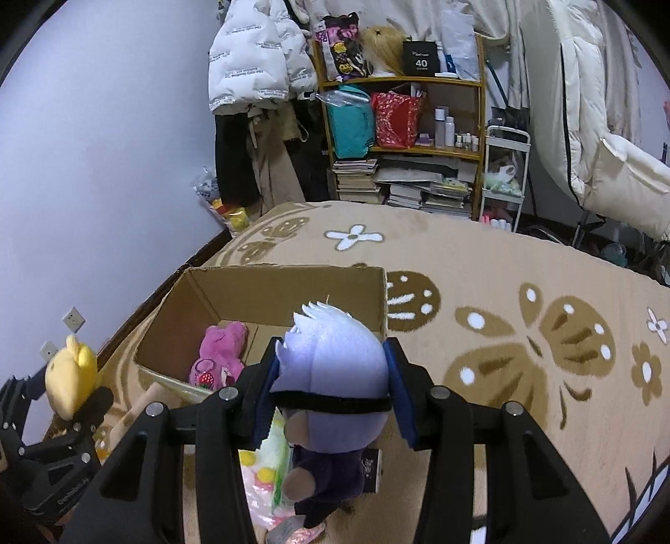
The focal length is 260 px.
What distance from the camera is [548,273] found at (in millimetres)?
354

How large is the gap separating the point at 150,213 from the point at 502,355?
4.293 feet

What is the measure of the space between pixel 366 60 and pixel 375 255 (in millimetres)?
1004

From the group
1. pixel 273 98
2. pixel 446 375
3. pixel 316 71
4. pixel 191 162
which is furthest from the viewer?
pixel 191 162

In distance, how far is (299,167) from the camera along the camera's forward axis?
3.830 feet

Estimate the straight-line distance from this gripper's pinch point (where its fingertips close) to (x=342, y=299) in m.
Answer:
0.158

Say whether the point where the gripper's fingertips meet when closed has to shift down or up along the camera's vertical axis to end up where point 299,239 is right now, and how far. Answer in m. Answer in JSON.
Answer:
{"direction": "up", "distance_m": 0.113}

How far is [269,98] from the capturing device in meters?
0.733

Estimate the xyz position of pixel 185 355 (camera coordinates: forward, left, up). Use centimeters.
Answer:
(28.5, 19.3, -10.0)

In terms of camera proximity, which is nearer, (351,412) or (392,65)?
(351,412)

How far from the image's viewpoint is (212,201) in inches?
43.69

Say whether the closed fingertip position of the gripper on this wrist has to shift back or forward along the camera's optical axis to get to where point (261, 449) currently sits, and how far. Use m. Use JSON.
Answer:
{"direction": "forward", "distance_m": 0.063}

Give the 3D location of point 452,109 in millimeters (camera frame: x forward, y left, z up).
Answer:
(939, -559, 797)

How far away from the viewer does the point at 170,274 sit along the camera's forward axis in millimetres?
1122

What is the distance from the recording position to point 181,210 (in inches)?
42.67

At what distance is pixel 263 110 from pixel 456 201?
3.132 ft

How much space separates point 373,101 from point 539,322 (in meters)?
1.017

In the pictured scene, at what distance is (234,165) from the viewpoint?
1001 mm

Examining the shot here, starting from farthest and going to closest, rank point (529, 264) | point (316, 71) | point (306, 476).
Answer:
1. point (316, 71)
2. point (529, 264)
3. point (306, 476)

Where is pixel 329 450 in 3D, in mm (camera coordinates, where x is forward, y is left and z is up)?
(81, 2, -65)

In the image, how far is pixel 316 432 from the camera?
0.264 ft

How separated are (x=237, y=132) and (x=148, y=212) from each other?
1.781 feet

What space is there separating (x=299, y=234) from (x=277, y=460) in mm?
430

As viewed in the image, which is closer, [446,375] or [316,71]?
[446,375]

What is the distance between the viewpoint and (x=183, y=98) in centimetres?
86.0

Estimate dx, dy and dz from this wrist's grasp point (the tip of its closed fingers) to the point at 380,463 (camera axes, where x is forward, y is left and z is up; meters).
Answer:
(0.060, -0.040, -0.133)

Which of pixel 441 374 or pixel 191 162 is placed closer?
pixel 441 374
